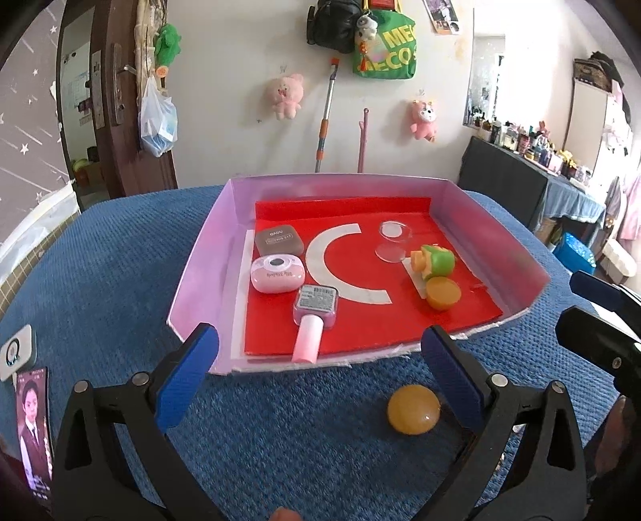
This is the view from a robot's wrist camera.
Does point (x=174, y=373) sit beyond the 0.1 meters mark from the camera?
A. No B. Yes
A.

